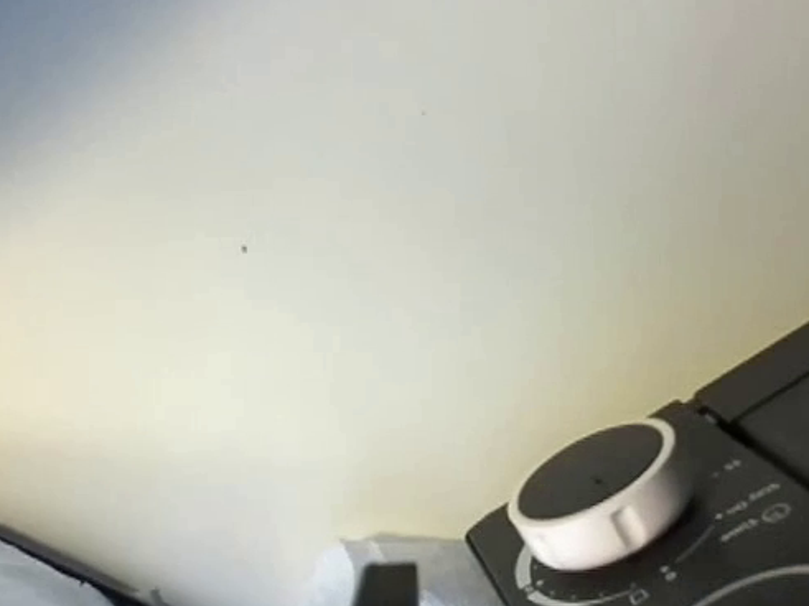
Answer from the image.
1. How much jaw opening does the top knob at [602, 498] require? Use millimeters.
Approximately 38 millimeters.
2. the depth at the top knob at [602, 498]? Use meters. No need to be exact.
Approximately 0.26 meters.
